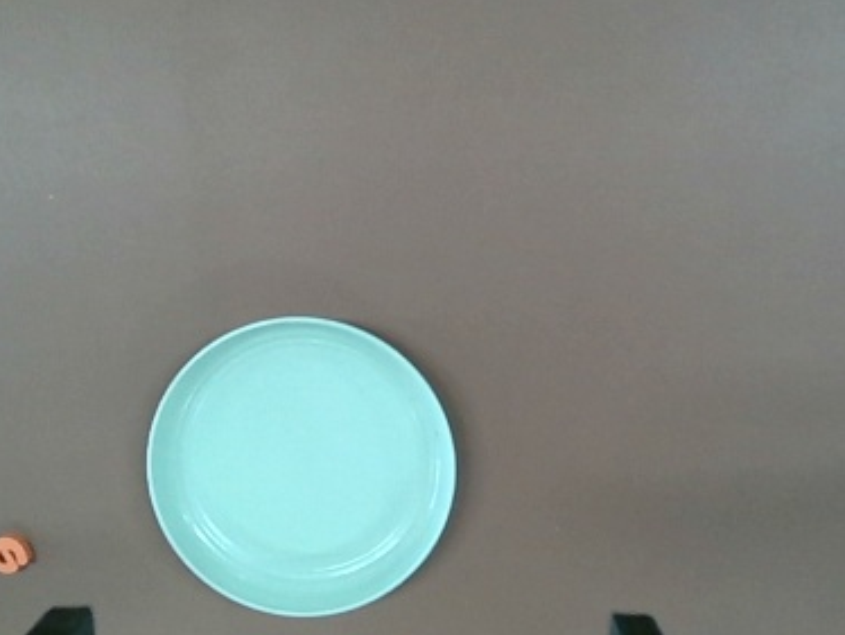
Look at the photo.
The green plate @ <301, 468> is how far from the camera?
58.1 centimetres, roughly.
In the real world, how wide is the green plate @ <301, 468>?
I'd put it at 19.7 centimetres.
